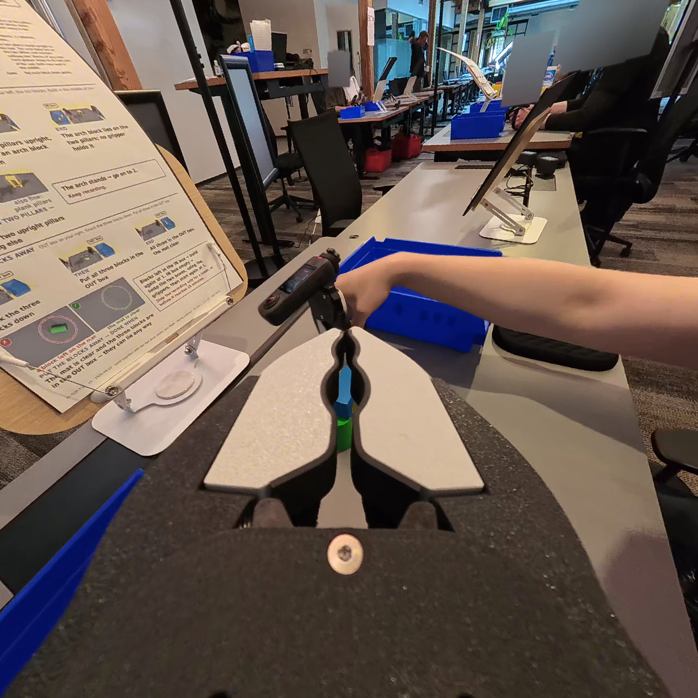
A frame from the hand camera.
I'm checking: the spot at pixel (545, 15) further than 320 cm from the camera? Write 1 for yes and 0 for no.
1
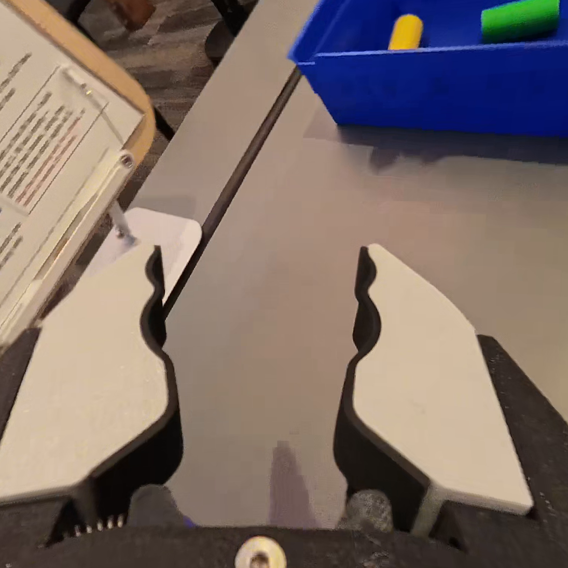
I'm checking: the spot at pixel (323, 114) further than 100 cm from the camera? Write 1 for yes and 0 for no.
0
